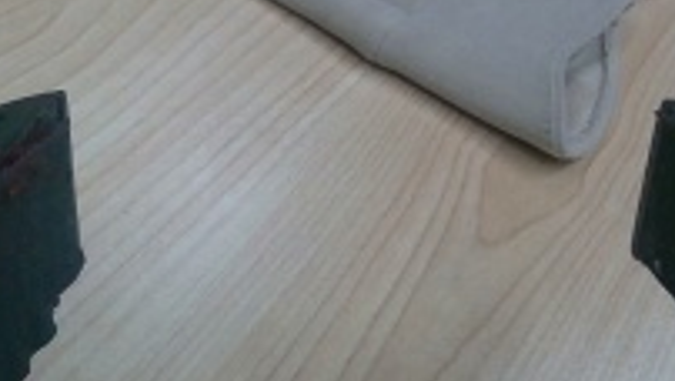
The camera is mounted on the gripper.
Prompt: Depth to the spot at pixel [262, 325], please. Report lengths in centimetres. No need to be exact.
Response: around 15 cm

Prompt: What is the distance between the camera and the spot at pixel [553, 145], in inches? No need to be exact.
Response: around 7 in

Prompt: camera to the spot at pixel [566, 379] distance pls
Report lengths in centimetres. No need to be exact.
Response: around 15 cm

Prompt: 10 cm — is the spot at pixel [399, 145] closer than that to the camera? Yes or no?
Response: no

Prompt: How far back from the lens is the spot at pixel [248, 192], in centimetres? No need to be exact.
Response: around 17 cm

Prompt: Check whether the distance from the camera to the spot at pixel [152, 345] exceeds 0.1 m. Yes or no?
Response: yes

